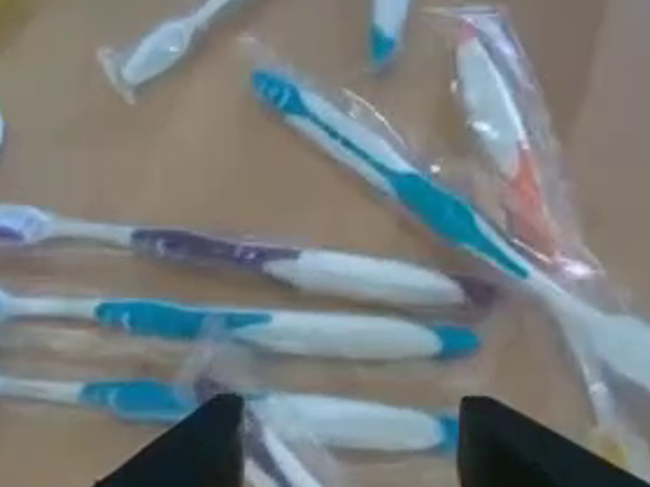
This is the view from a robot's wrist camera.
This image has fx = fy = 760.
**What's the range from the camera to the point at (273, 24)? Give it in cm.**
The camera is 30.3 centimeters from the point at (273, 24).

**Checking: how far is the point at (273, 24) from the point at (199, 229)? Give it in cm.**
Just about 9.7 centimeters.

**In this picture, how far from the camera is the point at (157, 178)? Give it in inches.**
Around 10.7 inches.

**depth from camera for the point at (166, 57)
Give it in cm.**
30.0 centimeters or so.

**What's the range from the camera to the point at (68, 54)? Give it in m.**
0.313 meters.

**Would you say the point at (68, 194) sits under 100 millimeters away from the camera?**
No.

